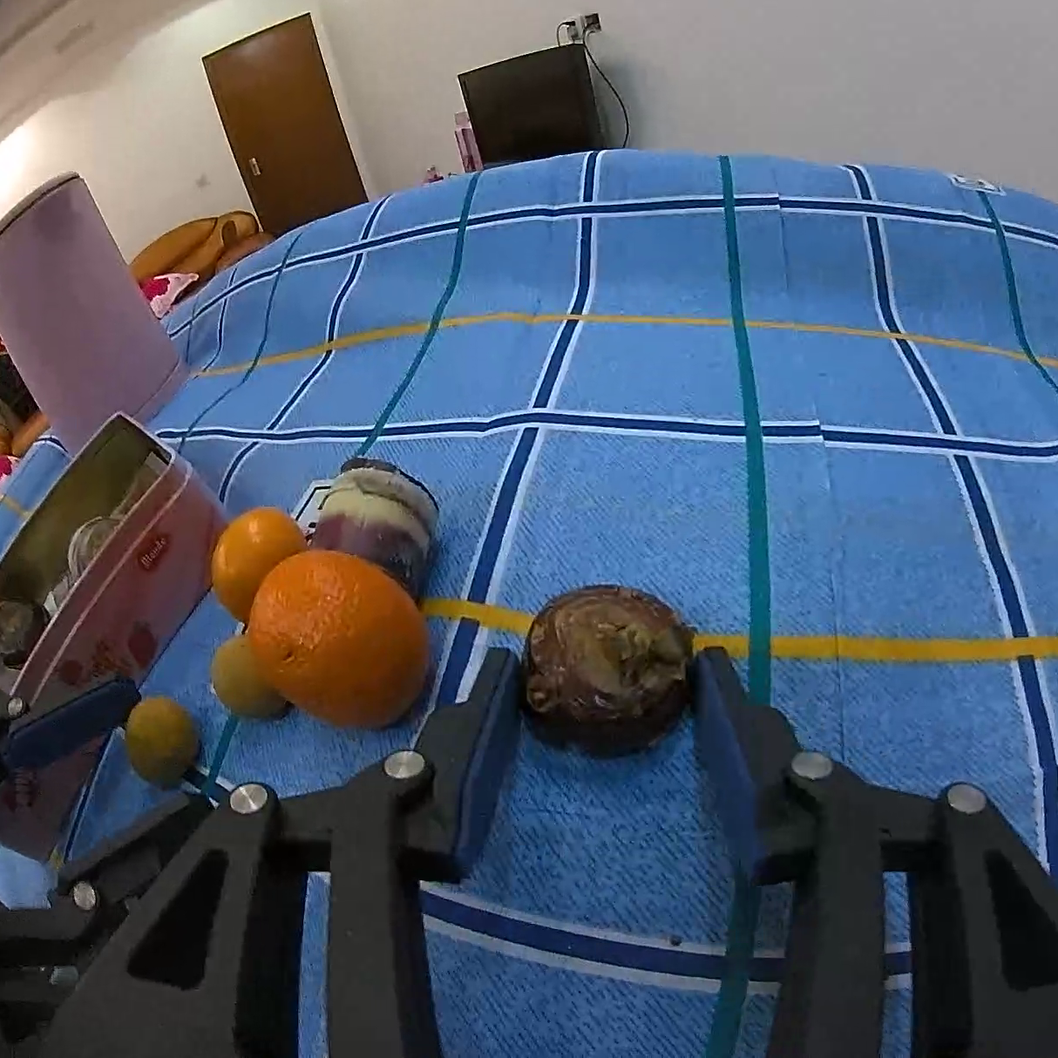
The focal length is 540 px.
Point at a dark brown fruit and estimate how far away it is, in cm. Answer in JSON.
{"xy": [607, 677], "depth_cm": 10.8}
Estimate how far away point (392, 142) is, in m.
2.572
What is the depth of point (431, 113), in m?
2.077
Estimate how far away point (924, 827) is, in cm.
6.2
